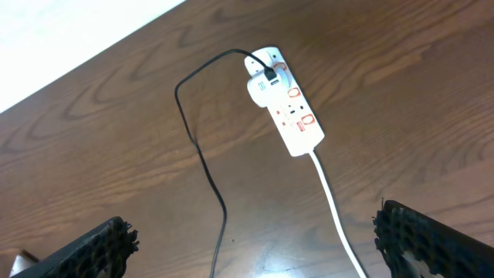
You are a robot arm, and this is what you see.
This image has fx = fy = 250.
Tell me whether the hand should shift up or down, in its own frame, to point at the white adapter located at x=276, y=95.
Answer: down
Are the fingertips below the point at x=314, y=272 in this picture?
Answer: no
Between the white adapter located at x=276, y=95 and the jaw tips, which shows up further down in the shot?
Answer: the jaw tips
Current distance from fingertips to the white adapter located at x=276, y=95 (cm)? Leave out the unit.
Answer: 34.0
